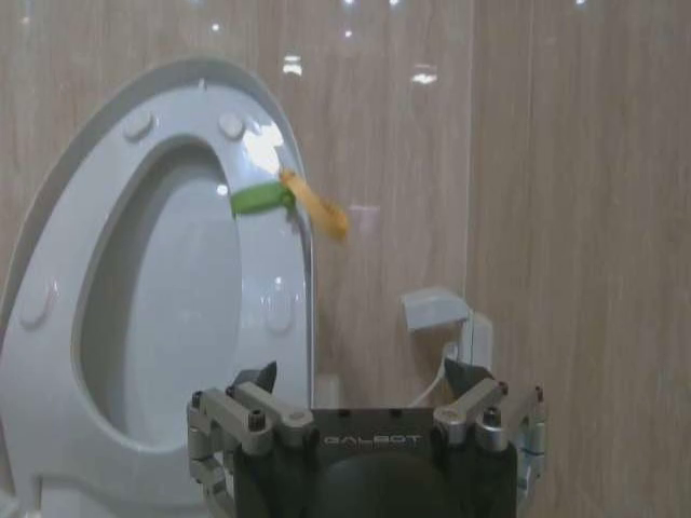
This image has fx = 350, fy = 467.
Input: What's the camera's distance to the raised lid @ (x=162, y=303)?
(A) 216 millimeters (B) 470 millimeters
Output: B
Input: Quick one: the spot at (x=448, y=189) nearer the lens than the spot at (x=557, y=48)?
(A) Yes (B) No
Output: B
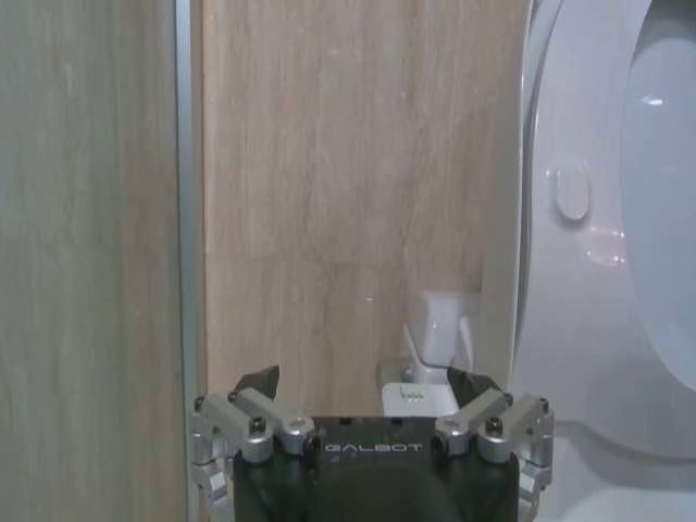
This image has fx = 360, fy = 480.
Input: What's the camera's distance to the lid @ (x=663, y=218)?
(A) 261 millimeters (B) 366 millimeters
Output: B
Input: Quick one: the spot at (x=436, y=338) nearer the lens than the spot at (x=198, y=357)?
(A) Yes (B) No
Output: A
